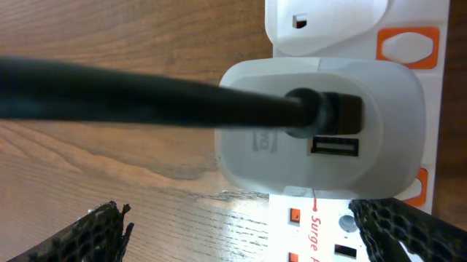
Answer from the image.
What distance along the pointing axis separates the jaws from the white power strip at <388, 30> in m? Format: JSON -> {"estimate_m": 0.025}
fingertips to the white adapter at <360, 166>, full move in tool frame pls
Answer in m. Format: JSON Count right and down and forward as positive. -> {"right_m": 0.038, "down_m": -0.033, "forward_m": -0.014}
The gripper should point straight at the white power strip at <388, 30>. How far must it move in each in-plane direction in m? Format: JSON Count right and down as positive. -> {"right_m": 0.060, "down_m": -0.069}
